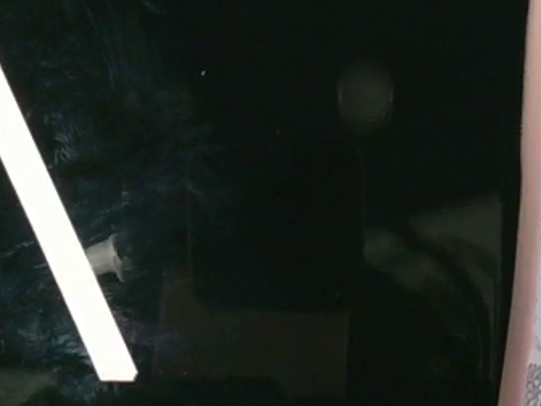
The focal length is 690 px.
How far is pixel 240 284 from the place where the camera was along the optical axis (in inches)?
3.36

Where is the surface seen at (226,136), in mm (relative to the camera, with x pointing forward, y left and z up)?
(86, 6, 8)

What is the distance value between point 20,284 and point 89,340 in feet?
0.036

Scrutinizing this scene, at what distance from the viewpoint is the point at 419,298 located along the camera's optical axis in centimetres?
9.0

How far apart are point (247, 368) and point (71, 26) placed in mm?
47

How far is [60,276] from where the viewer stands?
8.2 centimetres

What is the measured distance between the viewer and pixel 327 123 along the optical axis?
8.8 cm

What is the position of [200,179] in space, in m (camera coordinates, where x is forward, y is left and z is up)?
(0.086, 0.009, 0.003)

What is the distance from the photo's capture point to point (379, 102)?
3.52 inches

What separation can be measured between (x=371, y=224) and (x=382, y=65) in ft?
0.065

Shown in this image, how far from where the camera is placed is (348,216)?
8.8 centimetres

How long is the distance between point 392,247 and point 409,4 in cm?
3.0

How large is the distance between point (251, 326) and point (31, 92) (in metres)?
0.039

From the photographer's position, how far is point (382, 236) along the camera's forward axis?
0.291 ft

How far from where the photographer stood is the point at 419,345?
8.9 cm

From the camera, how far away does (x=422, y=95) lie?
91mm

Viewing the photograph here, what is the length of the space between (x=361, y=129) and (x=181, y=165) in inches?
0.90

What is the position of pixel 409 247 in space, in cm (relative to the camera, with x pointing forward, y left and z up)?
(9.0, -1.7, -0.6)
